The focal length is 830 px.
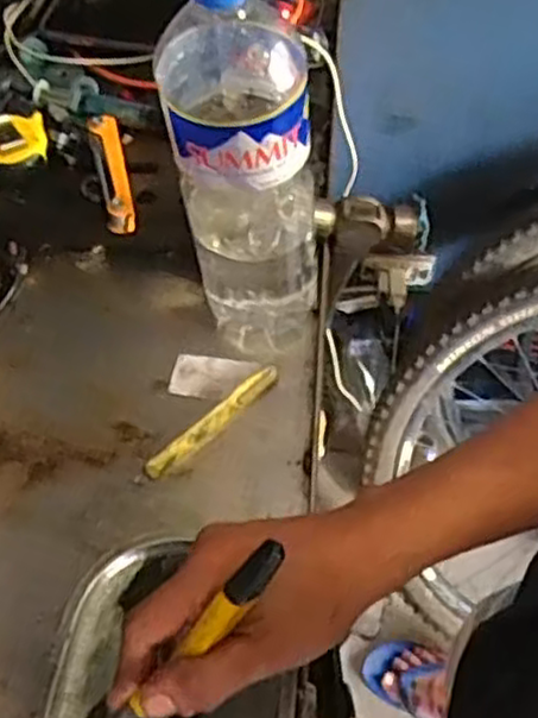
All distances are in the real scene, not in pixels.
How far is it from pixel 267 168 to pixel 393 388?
0.693 meters

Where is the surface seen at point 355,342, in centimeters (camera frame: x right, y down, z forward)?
(13.7, -2.5, 131.1)

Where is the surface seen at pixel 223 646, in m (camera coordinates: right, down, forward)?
(-0.021, 0.136, 0.400)

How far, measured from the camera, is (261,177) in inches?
19.73

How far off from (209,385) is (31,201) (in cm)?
22.2

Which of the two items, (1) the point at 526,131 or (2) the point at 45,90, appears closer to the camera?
(2) the point at 45,90

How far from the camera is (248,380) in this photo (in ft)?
2.108

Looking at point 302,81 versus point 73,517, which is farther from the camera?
point 73,517

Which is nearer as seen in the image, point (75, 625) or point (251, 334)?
point (75, 625)

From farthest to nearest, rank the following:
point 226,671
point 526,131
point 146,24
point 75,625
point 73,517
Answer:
point 526,131 > point 146,24 > point 73,517 > point 75,625 > point 226,671

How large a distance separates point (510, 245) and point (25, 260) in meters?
0.624

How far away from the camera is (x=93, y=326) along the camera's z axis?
0.701m

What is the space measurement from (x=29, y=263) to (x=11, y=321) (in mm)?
54

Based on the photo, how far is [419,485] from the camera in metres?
0.438

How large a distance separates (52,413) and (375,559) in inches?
13.24

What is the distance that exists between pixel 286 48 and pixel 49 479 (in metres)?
0.353

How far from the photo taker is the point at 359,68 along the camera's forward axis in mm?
993

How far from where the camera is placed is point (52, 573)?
0.598 meters

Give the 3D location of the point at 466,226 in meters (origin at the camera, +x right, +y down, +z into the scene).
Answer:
(0.304, -0.204, 1.272)

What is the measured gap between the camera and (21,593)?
0.594m

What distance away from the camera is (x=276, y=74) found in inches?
18.79

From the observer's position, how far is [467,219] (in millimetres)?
1255

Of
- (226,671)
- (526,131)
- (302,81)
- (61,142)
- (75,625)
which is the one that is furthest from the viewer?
(526,131)
